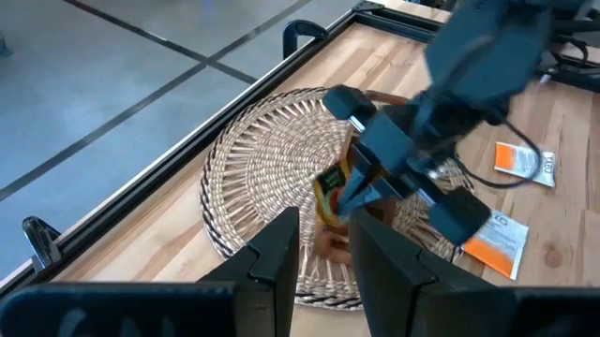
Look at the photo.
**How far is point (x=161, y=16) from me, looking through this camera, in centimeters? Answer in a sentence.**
Looking through the camera, point (x=161, y=16) is about 271.1cm away.

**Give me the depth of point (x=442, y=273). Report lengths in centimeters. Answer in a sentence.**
Point (x=442, y=273) sits 6.3cm from the camera.

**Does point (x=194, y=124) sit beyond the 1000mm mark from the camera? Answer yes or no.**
yes

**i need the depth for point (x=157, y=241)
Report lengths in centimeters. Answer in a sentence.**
The depth of point (x=157, y=241) is 36.8cm.

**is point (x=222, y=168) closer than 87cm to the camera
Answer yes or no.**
yes

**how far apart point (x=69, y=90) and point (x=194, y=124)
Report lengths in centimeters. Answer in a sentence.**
The distance of point (x=69, y=90) from point (x=194, y=124) is about 97.8cm.

